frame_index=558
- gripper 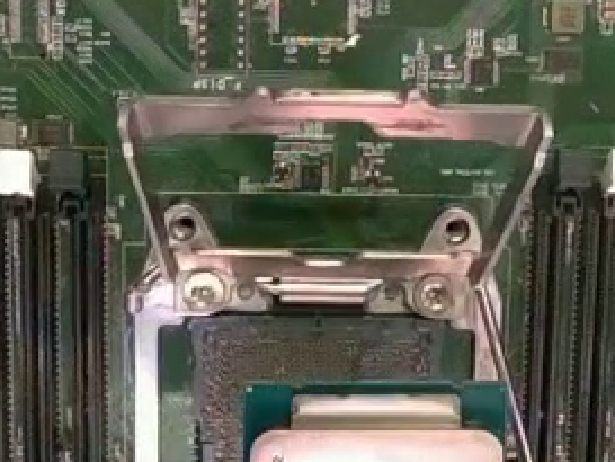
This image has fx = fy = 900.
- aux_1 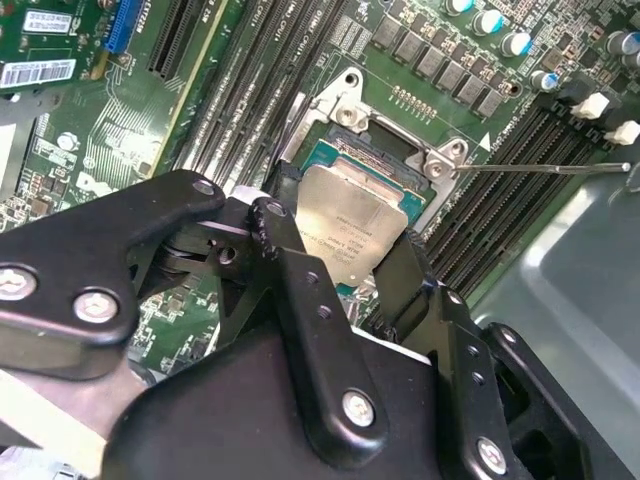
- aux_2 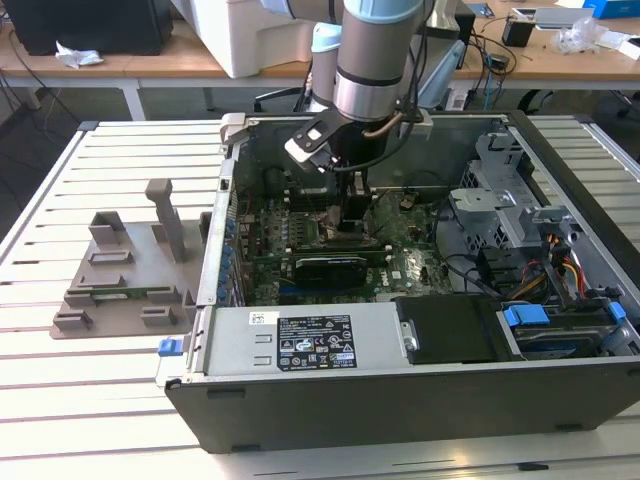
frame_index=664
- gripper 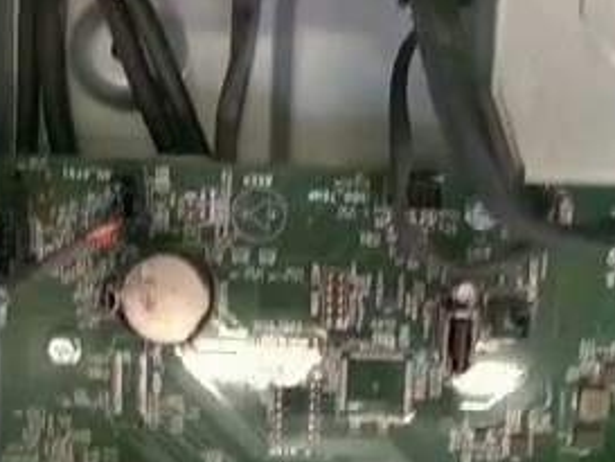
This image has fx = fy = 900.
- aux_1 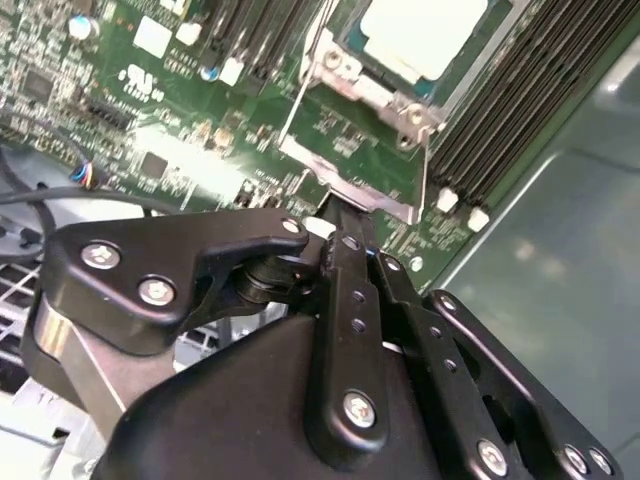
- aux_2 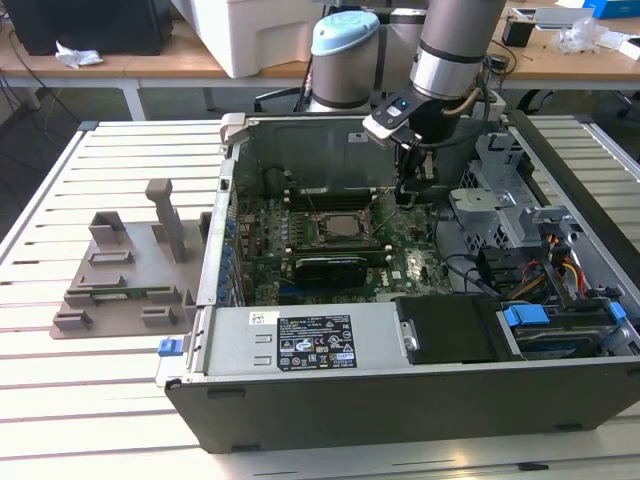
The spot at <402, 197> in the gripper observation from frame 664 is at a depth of 20 centimetres.
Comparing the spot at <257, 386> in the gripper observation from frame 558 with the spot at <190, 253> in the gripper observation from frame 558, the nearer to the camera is the spot at <257, 386> in the gripper observation from frame 558.
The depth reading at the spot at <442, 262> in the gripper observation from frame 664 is 21 centimetres.
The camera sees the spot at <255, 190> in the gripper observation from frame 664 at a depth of 20 centimetres.
